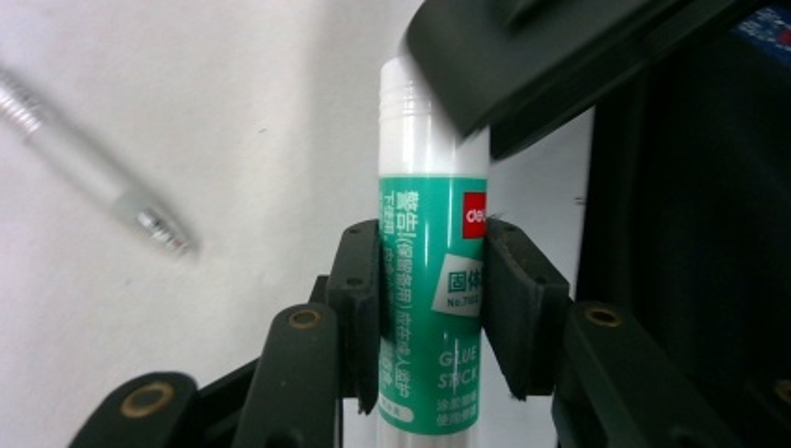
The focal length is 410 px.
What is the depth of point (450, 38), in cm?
6.7
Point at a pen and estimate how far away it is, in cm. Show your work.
Pixel: (53, 137)
Endpoints: (75, 182), (101, 151)
Size in pixels = √((101 - 75)² + (182 - 151)²) = 40 px
Real size ≈ 1.2 cm
Distance from the camera = focal length · real size / size in pixels = 410 · 1.2 / 40 = 12.3 cm
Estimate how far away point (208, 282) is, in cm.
12.5
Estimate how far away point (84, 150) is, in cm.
12.0
